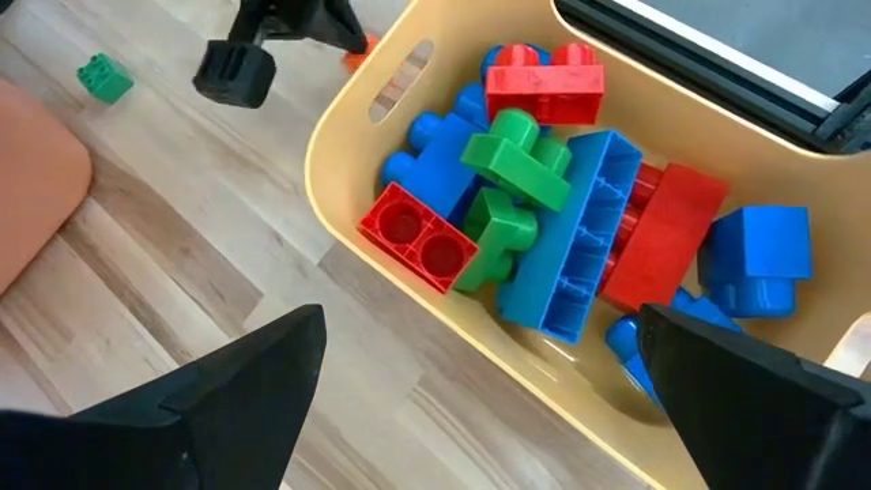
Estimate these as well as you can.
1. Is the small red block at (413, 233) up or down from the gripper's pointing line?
down
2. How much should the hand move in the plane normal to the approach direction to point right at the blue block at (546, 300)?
right 1.8 inches, then down 2.4 inches
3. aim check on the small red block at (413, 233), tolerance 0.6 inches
no
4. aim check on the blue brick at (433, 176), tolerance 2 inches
yes
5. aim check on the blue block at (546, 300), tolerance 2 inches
no
